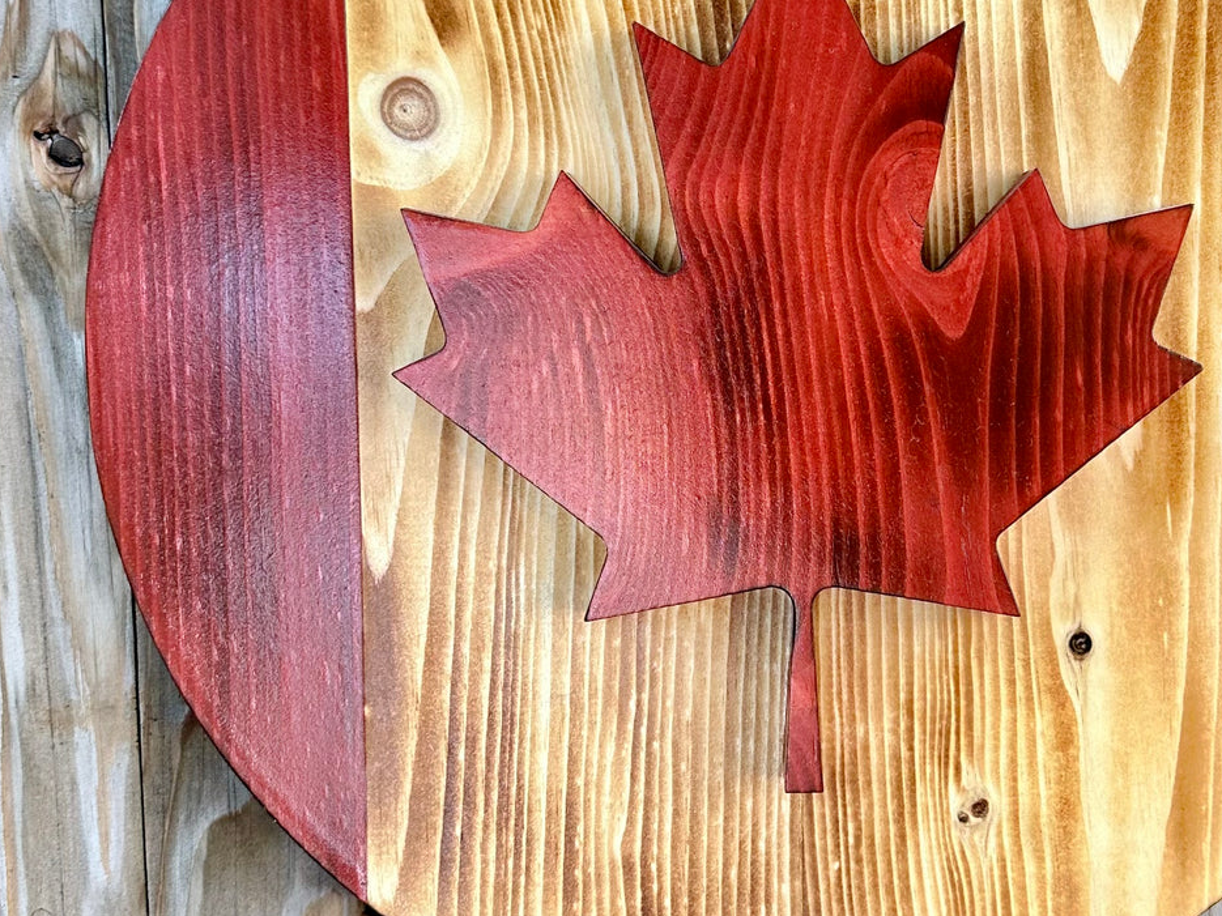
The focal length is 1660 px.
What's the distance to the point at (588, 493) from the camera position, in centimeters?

Roughly 48.9 cm from the viewpoint.

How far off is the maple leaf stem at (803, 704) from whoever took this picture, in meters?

Somewhere near 0.498 m.

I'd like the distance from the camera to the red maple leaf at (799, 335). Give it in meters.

0.493 m or so.

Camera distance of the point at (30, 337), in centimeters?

I'd estimate 53.7 cm.

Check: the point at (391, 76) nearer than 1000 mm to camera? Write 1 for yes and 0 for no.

1

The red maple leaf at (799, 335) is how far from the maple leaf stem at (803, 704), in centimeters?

11.1 cm or so.

